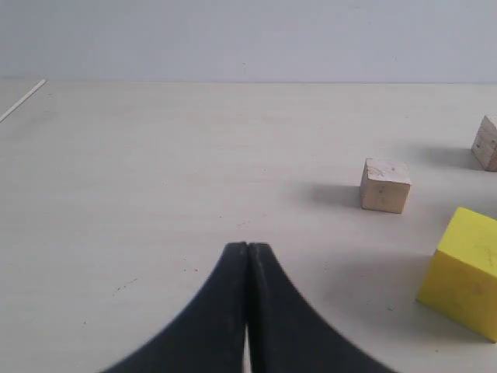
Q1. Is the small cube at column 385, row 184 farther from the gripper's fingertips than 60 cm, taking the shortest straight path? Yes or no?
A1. no

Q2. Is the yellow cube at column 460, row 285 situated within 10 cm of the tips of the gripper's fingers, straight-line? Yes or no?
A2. no

